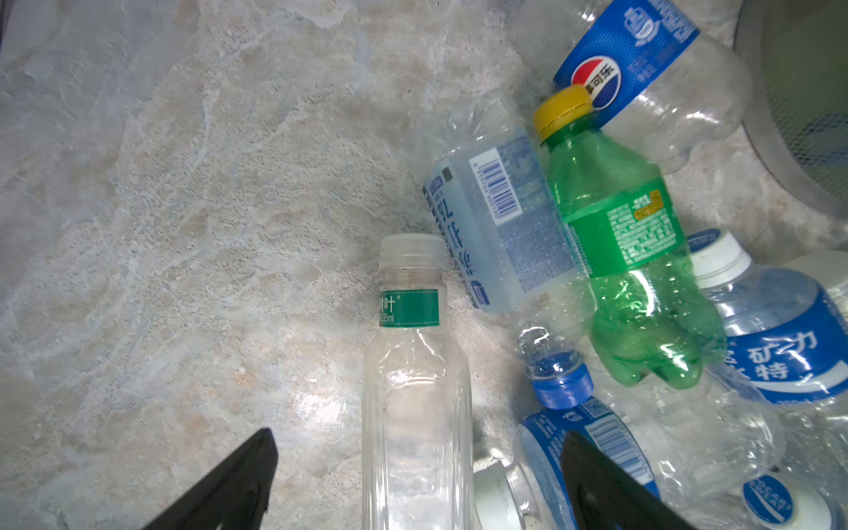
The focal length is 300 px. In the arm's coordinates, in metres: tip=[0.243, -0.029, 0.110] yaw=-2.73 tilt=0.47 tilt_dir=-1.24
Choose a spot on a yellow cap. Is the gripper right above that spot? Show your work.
Yellow cap: at (569, 105)
Spot straight below the gripper: (409, 354)
Gap right in the picture ≈ 0.086 m
Gap up in the picture ≈ 0.134 m
Picture right, in the arm's axes = (cos(yaw), sin(yaw)) = (cos(-2.73), sin(-2.73)) = (-0.916, -0.400)
Picture up, in the arm's axes = (-sin(yaw), cos(yaw)) = (0.400, -0.916)
Move = gap right × picture right + gap up × picture up = 0.086 × (-0.916, -0.400) + 0.134 × (0.400, -0.916) = (-0.025, -0.157) m
Goal = tip + move = (0.243, -0.029) + (-0.025, -0.157) = (0.218, -0.186) m
Length of the move = √((-0.025)² + (-0.157)²) = 0.159 m
Lined up (within 0.02 m)? 0.159 ≥ 0.02, so no
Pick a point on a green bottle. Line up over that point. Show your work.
Green bottle: at (658, 330)
Spot straight below the gripper: (409, 354)
Gap right in the picture ≈ 0.126 m
Gap up in the picture ≈ 0.023 m
Picture right, in the arm's axes = (cos(yaw), sin(yaw)) = (cos(-2.73), sin(-2.73)) = (-0.916, -0.400)
Picture up, in the arm's axes = (-sin(yaw), cos(yaw)) = (0.400, -0.916)
Move = gap right × picture right + gap up × picture up = 0.126 × (-0.916, -0.400) + 0.023 × (0.400, -0.916) = (-0.106, -0.071) m
Goal = tip + move = (0.243, -0.029) + (-0.106, -0.071) = (0.137, -0.100) m
Length of the move = √((-0.106)² + (-0.071)²) = 0.128 m
Lined up before the move (within 0.02 m)? 0.128 ≥ 0.02, so no
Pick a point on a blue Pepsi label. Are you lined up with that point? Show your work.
Blue Pepsi label: at (640, 34)
Spot straight below the gripper: (409, 354)
Gap right in the picture ≈ 0.114 m
Gap up in the picture ≈ 0.161 m
Picture right, in the arm's axes = (cos(yaw), sin(yaw)) = (cos(-2.73), sin(-2.73)) = (-0.916, -0.400)
Picture up, in the arm's axes = (-sin(yaw), cos(yaw)) = (0.400, -0.916)
Move = gap right × picture right + gap up × picture up = 0.114 × (-0.916, -0.400) + 0.161 × (0.400, -0.916) = (-0.040, -0.193) m
Goal = tip + move = (0.243, -0.029) + (-0.040, -0.193) = (0.203, -0.222) m
Length of the move = √((-0.040)² + (-0.193)²) = 0.197 m
Lined up (within 0.02 m)? 0.197 ≥ 0.02, so no
